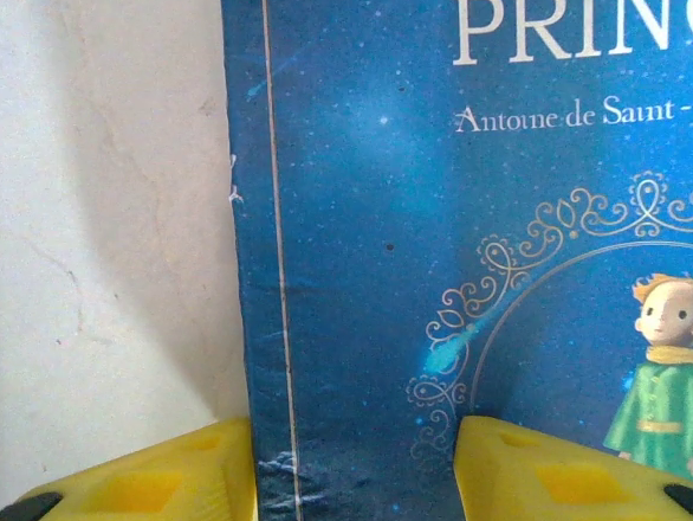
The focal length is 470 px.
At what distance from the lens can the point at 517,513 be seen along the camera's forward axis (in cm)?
6.1

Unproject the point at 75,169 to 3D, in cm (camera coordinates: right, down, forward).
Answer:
(-5.1, -1.7, 8.8)

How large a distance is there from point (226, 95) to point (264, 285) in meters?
0.04

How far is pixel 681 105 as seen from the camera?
80mm

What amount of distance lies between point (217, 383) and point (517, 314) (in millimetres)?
60

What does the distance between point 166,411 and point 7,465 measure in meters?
0.03

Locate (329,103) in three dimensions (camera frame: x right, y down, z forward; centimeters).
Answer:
(-0.3, -2.7, 8.2)

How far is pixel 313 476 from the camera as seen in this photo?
0.291ft

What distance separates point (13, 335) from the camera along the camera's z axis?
8.9 centimetres

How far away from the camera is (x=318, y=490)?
0.09 metres

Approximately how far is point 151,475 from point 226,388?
0.02 m

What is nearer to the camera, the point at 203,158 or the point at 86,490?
the point at 86,490

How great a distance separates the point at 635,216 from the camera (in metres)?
0.08

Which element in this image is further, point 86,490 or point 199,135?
point 199,135

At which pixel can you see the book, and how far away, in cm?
(471,257), 8.5 cm

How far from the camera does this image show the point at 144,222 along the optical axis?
90mm

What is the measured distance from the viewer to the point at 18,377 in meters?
0.09

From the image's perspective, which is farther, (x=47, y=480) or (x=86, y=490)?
(x=47, y=480)
